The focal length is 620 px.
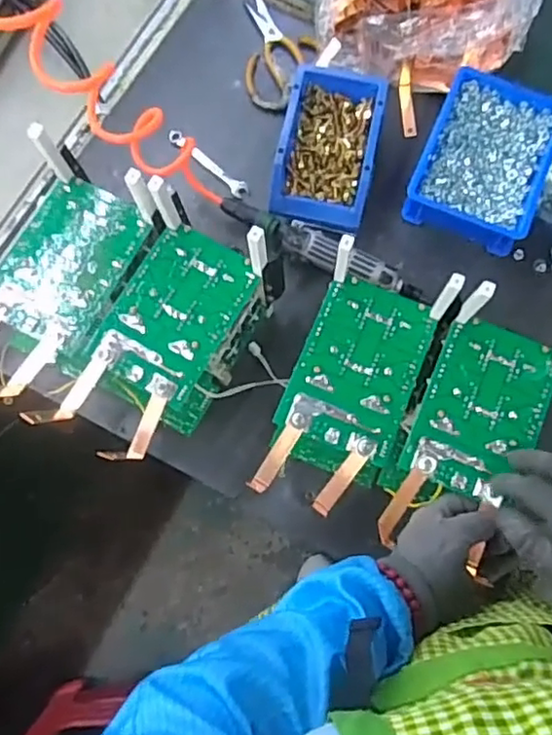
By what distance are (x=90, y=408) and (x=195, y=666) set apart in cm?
38.6

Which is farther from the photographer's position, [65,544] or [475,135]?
[65,544]

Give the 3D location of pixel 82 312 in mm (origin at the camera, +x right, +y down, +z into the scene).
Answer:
(-190, -55, 614)

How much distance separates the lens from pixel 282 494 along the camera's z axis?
693 millimetres

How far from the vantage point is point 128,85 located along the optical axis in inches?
32.56

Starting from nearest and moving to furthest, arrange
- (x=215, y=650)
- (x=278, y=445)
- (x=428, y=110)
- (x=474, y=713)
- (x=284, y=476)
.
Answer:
(x=474, y=713), (x=215, y=650), (x=278, y=445), (x=284, y=476), (x=428, y=110)

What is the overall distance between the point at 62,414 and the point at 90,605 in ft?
3.066

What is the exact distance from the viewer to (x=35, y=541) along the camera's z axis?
1.403 m

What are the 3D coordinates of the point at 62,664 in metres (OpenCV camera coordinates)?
(-0.454, 0.633, 1.362)

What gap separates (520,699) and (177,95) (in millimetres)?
780

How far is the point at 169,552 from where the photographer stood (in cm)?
135.3

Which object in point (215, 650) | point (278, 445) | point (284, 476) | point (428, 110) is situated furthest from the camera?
point (428, 110)

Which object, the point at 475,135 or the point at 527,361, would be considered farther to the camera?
the point at 475,135

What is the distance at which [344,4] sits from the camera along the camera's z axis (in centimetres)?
80.2

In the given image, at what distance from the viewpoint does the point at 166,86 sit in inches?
32.29

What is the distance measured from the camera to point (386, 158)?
768mm

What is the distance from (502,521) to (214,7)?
0.754 m

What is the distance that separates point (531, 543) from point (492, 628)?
74 mm

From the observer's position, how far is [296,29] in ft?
2.695

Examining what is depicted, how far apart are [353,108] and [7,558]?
1192mm

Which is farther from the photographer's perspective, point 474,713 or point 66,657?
point 66,657

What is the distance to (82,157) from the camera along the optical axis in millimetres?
788

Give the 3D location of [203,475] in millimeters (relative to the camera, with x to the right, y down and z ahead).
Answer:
(-81, 122, 707)
